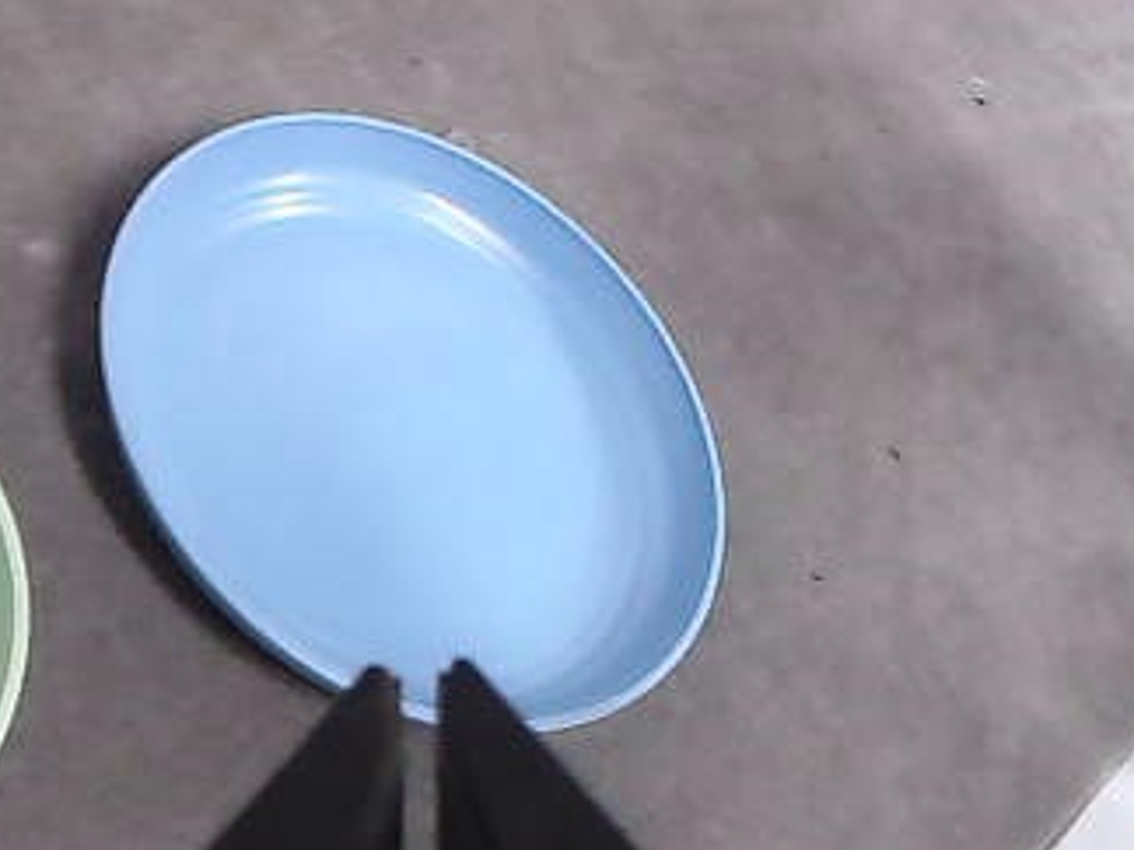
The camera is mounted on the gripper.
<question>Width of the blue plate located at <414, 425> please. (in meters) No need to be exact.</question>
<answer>The true width of the blue plate located at <414, 425> is 0.20 meters.</answer>
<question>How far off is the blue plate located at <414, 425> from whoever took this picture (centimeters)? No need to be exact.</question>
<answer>Looking through the camera, the blue plate located at <414, 425> is about 47 centimeters away.</answer>
